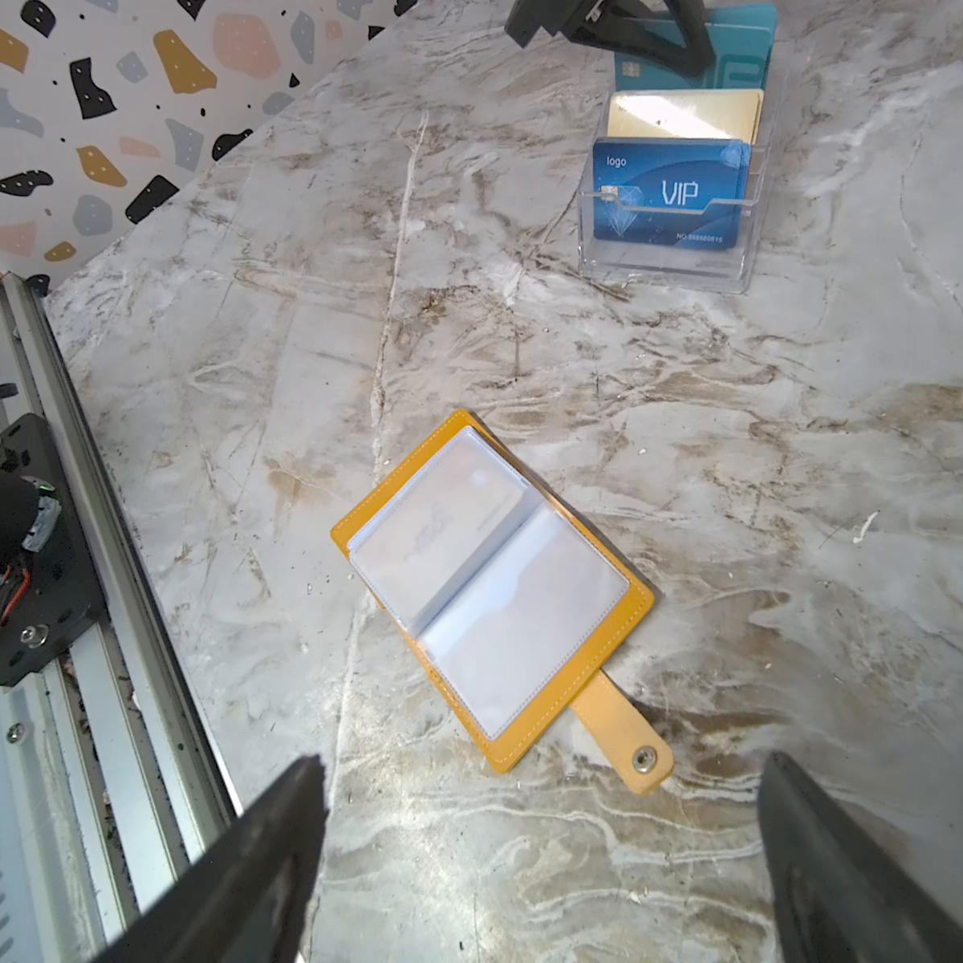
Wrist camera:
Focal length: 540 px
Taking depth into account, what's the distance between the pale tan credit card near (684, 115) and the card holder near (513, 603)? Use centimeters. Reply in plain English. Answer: The distance of the pale tan credit card near (684, 115) from the card holder near (513, 603) is about 27.5 cm.
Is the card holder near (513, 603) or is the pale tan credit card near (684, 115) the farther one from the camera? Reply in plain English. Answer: Measured from the camera, the farther of the card holder near (513, 603) and the pale tan credit card near (684, 115) is the pale tan credit card.
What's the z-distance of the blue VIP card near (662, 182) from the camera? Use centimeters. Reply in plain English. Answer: The distance between the lens and the blue VIP card near (662, 182) is 31.6 cm.
